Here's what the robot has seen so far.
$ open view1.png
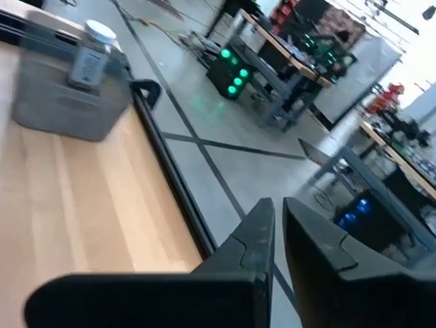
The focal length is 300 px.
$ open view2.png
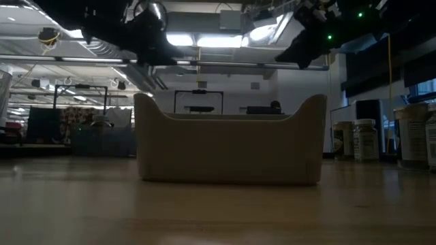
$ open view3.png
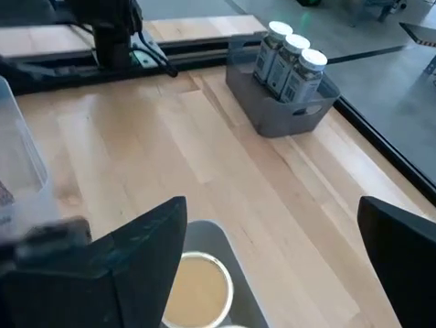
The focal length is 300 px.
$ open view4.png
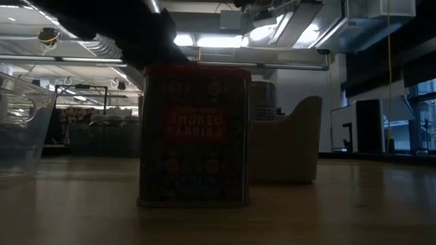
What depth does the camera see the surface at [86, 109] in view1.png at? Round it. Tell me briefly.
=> That's 0.4 m.
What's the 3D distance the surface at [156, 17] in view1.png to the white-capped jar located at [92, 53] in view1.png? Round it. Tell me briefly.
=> Somewhere around 4.4 m.
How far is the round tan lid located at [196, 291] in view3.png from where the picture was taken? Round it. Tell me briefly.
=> The camera is 0.2 m from the round tan lid located at [196, 291] in view3.png.
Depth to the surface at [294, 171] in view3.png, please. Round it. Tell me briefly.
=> The depth is 0.5 m.
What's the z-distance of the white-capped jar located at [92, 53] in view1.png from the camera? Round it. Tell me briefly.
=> About 0.5 m from the camera.
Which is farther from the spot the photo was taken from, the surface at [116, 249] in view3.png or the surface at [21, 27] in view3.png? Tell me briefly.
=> The surface at [21, 27] in view3.png lies farther out.
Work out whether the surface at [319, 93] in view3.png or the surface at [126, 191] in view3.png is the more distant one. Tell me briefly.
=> That's the surface at [319, 93] in view3.png.
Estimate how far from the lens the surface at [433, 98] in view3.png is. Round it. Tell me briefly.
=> Roughly 2.5 m.
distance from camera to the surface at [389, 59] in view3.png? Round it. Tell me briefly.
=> About 2.8 m from the camera.
